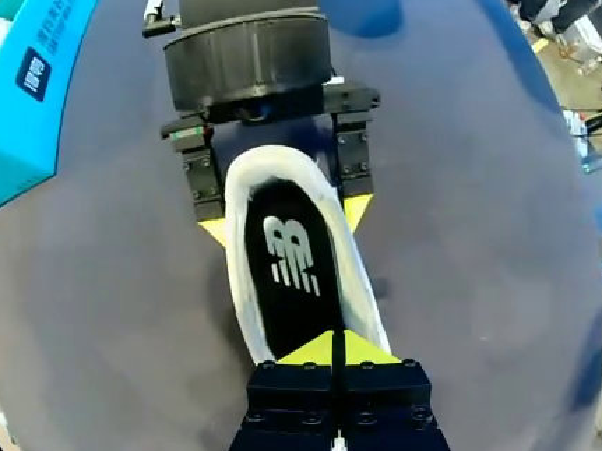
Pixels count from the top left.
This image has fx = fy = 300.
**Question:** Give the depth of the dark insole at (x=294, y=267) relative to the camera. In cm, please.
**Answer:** 20.3 cm

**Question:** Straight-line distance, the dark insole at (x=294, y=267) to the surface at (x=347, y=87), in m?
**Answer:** 0.122 m

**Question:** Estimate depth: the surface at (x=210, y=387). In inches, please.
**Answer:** 9.0 in

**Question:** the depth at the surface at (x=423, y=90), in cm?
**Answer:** 25.9 cm

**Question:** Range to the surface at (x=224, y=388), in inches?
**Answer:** 9.0 in

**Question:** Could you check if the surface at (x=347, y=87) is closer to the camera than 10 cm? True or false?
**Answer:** False

